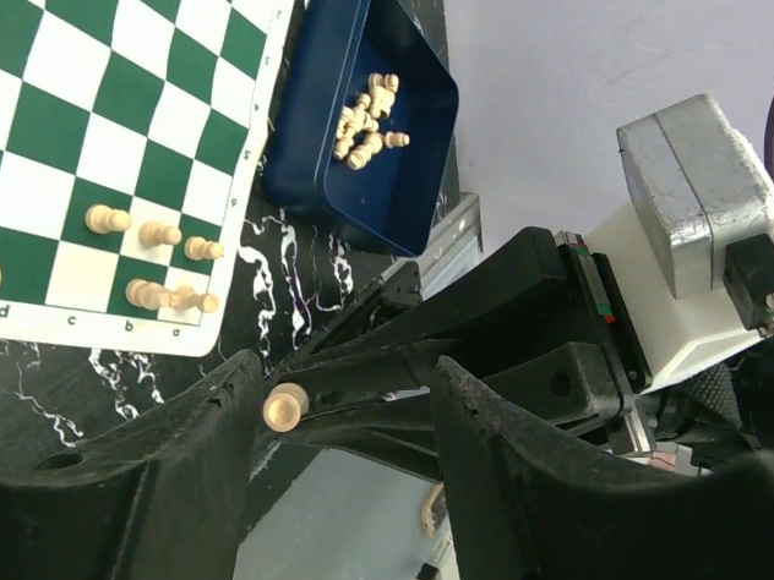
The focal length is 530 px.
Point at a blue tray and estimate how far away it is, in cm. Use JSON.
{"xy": [370, 204], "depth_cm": 53.5}
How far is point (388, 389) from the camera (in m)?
0.228
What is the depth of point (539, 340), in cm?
18.8
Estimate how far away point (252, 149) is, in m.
0.393
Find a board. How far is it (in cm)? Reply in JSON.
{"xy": [34, 109], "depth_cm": 26.9}
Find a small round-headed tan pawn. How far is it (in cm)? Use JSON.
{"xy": [287, 404], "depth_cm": 19.4}
